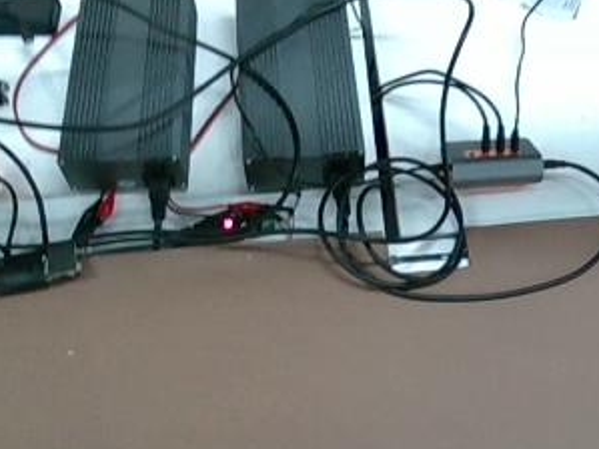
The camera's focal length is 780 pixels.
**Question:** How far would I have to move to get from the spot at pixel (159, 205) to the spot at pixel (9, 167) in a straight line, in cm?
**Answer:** Estimated: 17.4 cm.

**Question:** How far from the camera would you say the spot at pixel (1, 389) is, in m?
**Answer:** About 0.705 m.

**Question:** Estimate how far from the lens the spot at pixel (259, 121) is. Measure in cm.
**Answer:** Maybe 78.2 cm.

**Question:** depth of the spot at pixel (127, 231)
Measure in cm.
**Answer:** It's roughly 77.3 cm from the lens.

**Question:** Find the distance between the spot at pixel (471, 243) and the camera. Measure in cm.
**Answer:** Around 76.0 cm.

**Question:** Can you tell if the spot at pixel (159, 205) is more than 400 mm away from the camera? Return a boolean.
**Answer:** true

